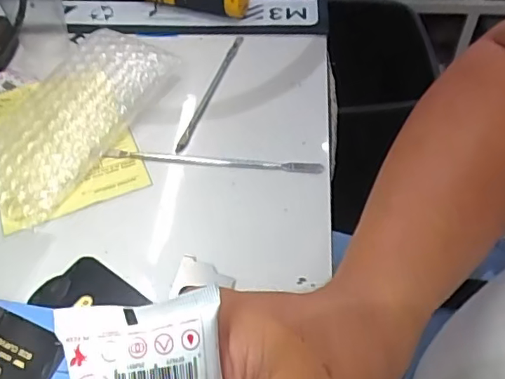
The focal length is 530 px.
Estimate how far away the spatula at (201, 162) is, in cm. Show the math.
Edges: (105, 154), (323, 169)
True size across the line of sight ≈ 15.8 cm
Size in pixels = √((323 − 105)² + (169 − 154)²) = 219 px
Distance from the camera = focal length × true size ÷ size in pixels = 530 × 15.8 ÷ 219 = 38.2 cm
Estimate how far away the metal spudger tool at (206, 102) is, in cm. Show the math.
Edges: (240, 37), (176, 154)
True size across the line of sight ≈ 11.0 cm
Size in pixels = √((240 − 176)² + (154 − 37)²) = 133 px
Distance from the camera = focal length × true size ÷ size in pixels = 530 × 11.0 ÷ 133 = 43.8 cm
